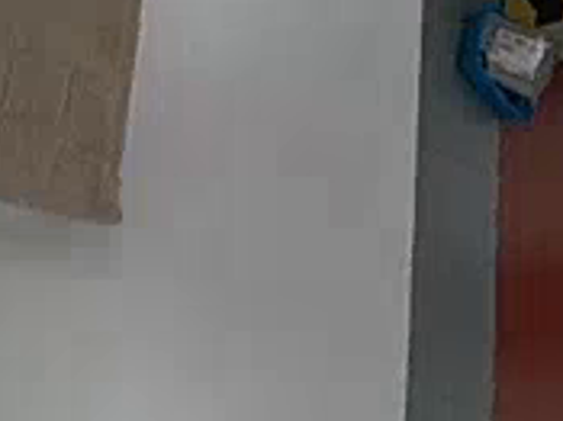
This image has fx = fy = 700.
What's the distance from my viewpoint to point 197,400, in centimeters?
34.6
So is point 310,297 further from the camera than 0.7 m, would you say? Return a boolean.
false
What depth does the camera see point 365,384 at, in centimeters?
43.2
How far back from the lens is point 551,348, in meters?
2.348
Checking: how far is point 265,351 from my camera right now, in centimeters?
37.9
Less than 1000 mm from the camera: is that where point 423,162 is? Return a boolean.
false
